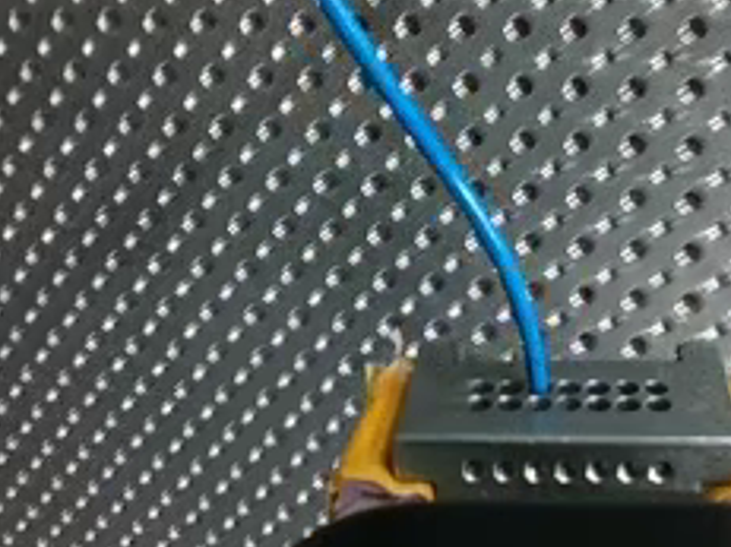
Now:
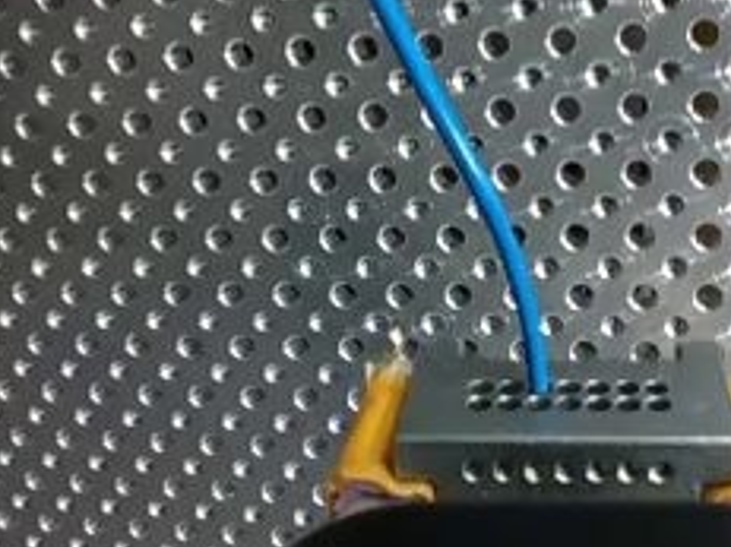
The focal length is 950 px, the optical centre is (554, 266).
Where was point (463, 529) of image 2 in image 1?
on the gripper
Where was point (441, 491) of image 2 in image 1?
on the gripper
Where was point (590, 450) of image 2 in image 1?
on the gripper
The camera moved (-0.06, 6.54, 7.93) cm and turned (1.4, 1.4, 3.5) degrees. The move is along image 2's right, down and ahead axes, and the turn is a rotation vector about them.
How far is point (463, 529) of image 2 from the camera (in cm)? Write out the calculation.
In image 1: it moves with the camera, so can't triangulate
Depth ≈ 8.1 cm
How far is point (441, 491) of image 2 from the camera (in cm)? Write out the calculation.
In image 1: it moves with the camera, so can't triangulate
Depth ≈ 11.0 cm
